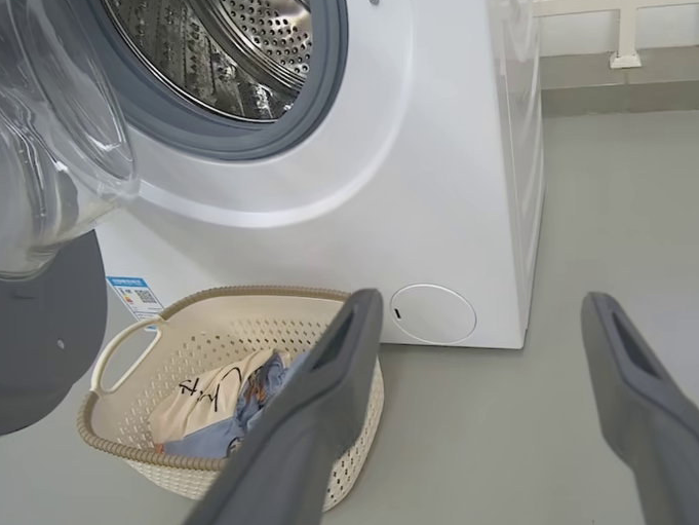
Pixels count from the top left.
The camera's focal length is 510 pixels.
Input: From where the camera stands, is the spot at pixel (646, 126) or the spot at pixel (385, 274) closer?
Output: spot at pixel (385, 274)
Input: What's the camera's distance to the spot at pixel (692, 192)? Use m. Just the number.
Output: 0.779
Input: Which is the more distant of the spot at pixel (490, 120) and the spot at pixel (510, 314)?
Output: spot at pixel (510, 314)
